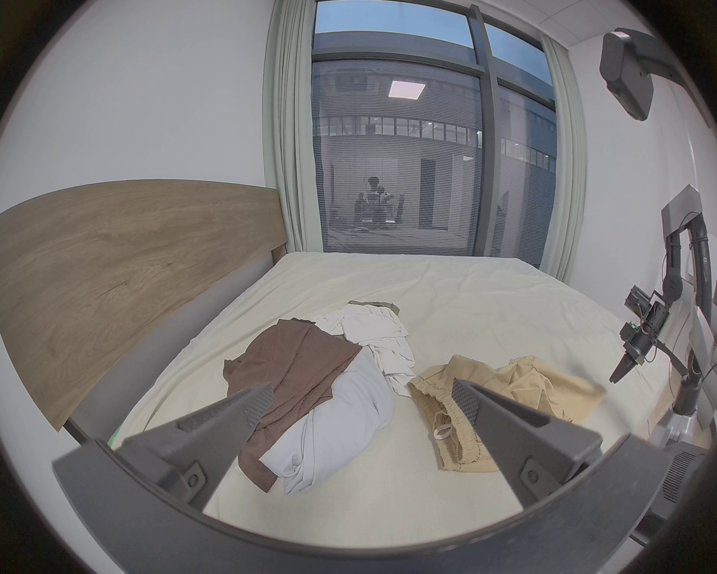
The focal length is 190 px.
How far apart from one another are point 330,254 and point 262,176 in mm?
712

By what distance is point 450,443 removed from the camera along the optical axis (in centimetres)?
26.3

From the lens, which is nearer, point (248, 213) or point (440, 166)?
point (248, 213)

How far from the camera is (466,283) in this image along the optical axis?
884 mm

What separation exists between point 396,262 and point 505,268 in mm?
765

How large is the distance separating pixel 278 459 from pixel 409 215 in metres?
1.584

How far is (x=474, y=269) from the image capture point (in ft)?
3.544

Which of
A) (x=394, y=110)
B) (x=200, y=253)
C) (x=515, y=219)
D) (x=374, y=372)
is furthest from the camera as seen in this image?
(x=515, y=219)

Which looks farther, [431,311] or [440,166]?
[440,166]

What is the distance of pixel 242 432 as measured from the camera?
0.205ft

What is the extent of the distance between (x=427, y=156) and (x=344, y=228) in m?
0.862

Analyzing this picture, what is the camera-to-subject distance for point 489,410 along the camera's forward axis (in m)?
0.062

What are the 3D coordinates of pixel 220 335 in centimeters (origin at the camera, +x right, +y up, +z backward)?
(-41.6, -14.1, -49.8)

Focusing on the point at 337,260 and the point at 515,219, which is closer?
the point at 337,260

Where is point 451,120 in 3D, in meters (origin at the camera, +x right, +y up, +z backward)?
(0.705, 1.302, -1.119)

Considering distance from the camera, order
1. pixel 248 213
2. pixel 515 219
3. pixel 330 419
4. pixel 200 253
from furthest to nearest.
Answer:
pixel 515 219
pixel 248 213
pixel 200 253
pixel 330 419

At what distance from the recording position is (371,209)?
4.745 feet

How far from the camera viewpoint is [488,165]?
119.5cm

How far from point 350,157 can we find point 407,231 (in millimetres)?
726

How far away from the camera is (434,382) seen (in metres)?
0.366

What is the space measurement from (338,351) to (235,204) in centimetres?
79.3

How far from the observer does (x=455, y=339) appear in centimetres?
52.9

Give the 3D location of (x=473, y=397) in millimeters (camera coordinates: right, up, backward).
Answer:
(52, -50, -75)
